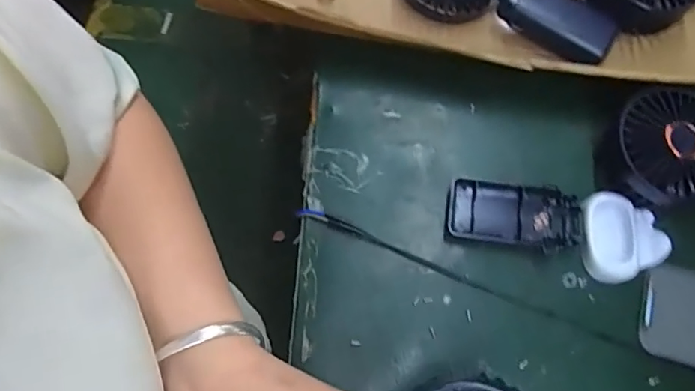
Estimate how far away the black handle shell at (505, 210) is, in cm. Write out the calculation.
Endpoints: (445, 209), (582, 223)
Actual size ≈ 10.0 cm
Size in the image = sqrt((582 - 445)^2 + (223 - 209)^2) = 138 px
Focal length ≈ 520 px
Distance = focal length * actual size / size in the image = 520 * 10.0 / 138 = 37.7 cm
